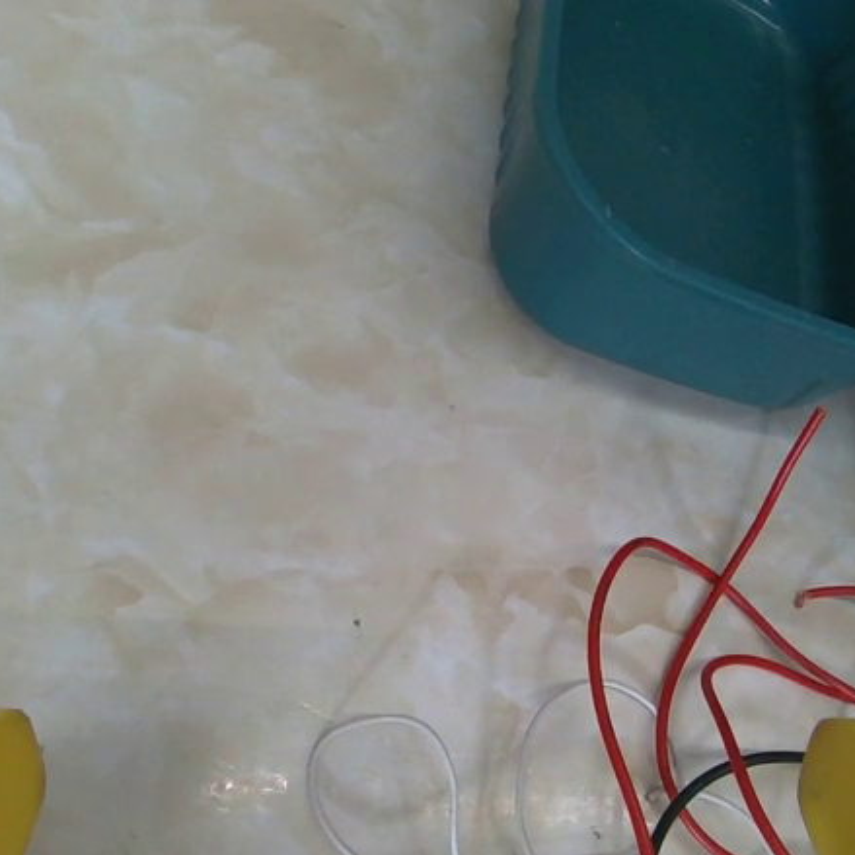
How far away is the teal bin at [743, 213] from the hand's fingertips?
~28.8 cm
